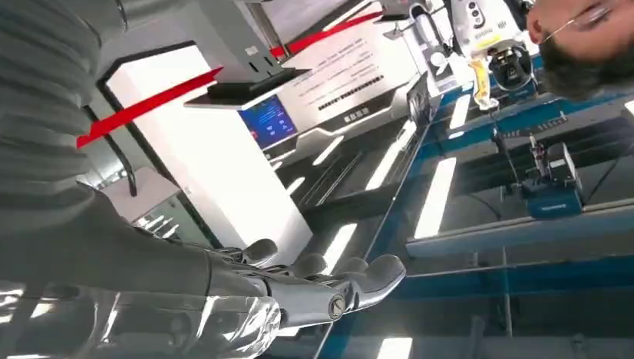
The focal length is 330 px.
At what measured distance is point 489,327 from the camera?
1.902m

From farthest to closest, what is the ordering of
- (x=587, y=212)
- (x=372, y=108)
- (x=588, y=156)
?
(x=372, y=108), (x=588, y=156), (x=587, y=212)

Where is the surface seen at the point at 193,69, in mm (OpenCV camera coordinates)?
(-1174, -1051, 3144)

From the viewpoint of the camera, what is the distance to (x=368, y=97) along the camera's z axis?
5.939 metres

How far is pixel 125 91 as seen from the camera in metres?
2.739

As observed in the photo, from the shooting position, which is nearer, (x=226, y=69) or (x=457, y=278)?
(x=226, y=69)

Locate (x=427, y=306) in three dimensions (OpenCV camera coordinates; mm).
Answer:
(747, 862, 2230)

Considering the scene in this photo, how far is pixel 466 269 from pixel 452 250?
0.187 metres

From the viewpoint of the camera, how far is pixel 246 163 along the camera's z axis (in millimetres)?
3488

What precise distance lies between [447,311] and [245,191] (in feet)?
7.049

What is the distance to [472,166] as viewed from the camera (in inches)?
126.02

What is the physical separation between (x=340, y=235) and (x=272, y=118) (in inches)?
143.21

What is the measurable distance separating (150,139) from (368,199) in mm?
2286

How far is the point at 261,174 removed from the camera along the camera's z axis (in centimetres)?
359.7

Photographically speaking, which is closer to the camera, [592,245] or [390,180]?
[592,245]

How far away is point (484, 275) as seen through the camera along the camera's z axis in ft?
7.066

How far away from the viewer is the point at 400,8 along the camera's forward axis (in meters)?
2.739
